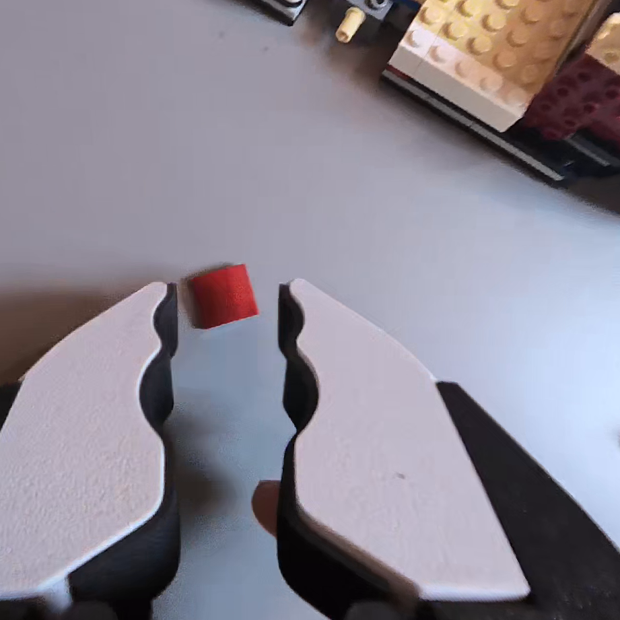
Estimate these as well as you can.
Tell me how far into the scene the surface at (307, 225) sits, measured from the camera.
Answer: About 17.1 cm.
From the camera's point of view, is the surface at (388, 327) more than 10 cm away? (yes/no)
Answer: Yes.
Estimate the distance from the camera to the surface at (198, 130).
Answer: About 16.8 cm.
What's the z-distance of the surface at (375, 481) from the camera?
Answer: About 7.8 cm.
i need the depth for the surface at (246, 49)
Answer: About 17.4 cm.
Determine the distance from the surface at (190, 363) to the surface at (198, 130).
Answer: About 7.3 cm.
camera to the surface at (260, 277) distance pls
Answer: About 16.7 cm.
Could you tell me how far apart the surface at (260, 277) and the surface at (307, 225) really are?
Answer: About 2.2 cm.
